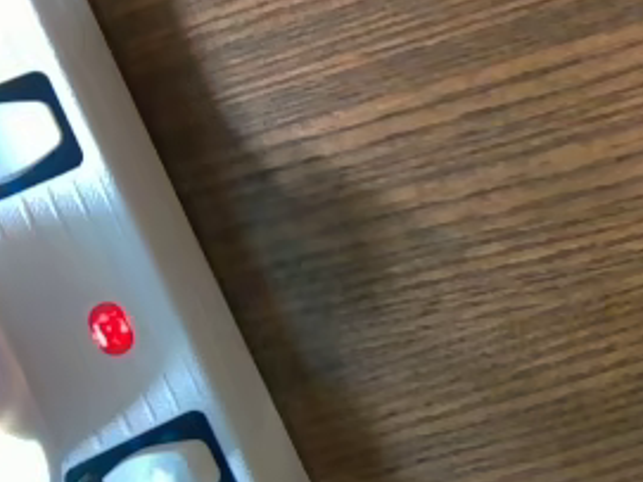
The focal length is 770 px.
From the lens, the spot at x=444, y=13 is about 5 inches away.
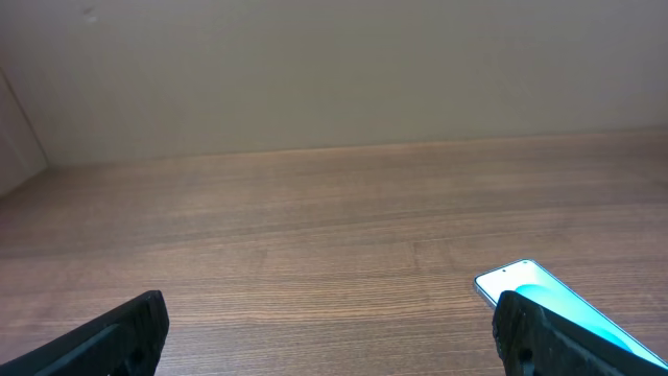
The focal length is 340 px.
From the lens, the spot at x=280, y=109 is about 23 inches away.
